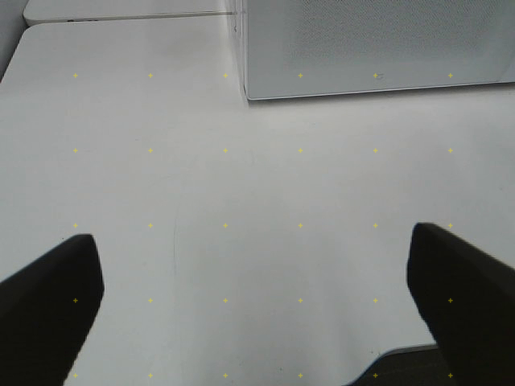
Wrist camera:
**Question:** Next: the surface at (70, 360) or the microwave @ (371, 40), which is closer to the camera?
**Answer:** The surface at (70, 360)

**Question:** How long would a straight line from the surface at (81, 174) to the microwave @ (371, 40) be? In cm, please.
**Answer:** 38.5 cm

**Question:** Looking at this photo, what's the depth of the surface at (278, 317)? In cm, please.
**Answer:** 36.4 cm

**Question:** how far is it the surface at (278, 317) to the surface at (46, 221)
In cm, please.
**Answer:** 26.8 cm

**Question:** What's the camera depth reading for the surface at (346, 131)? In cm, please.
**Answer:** 51.8 cm

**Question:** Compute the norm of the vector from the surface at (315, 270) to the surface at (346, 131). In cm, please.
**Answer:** 20.4 cm

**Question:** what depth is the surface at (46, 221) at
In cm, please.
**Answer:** 43.0 cm

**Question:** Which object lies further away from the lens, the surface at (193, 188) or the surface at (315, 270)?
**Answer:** The surface at (193, 188)

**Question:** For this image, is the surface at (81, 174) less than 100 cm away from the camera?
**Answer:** Yes

